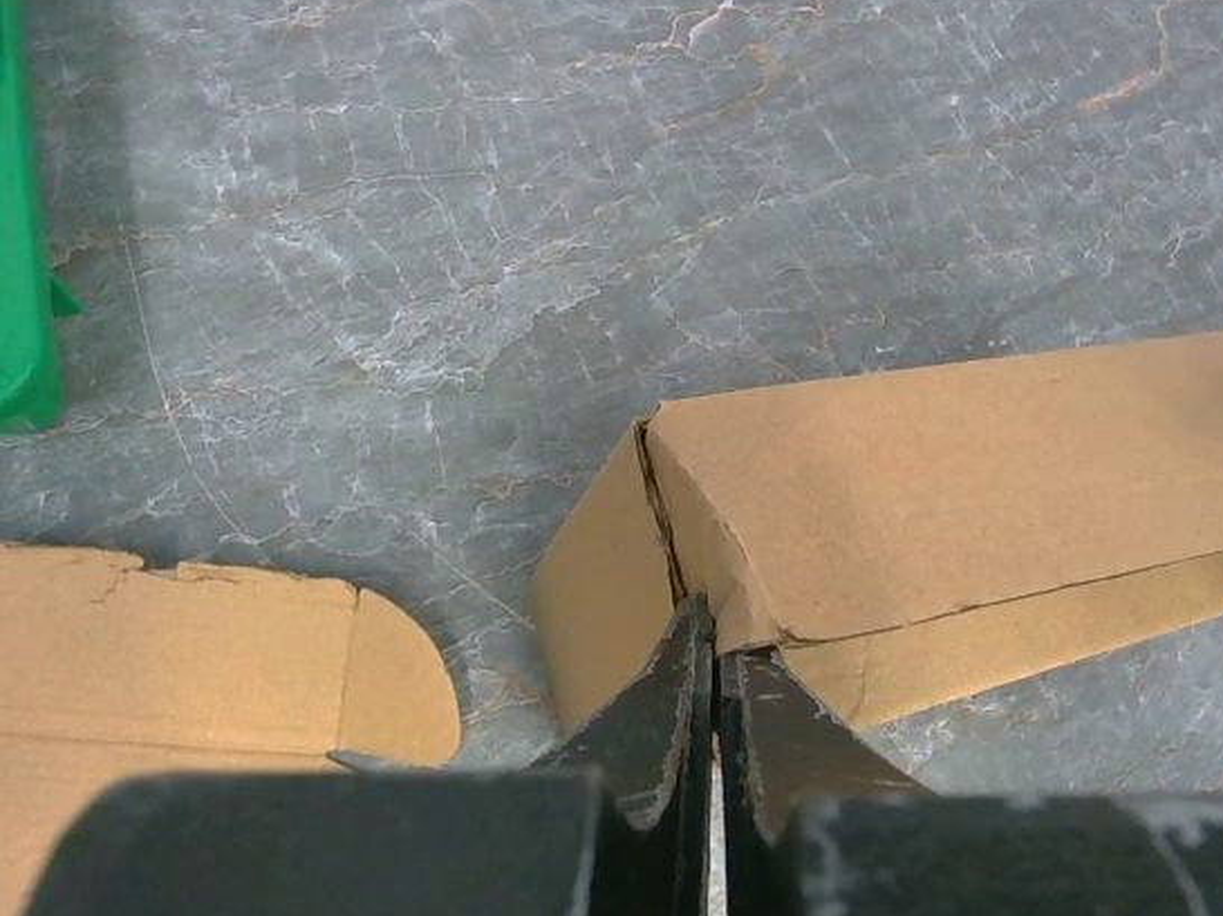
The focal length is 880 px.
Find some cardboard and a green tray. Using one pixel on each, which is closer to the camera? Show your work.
Cardboard: pixel (937, 531), depth ≈ 13.7 cm
Green tray: pixel (32, 296), depth ≈ 23.4 cm
Compare the depths: 13.7 < 23.4
Answer: cardboard
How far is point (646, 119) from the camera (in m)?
0.379
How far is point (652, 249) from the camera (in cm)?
36.7
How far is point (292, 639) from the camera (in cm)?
27.5
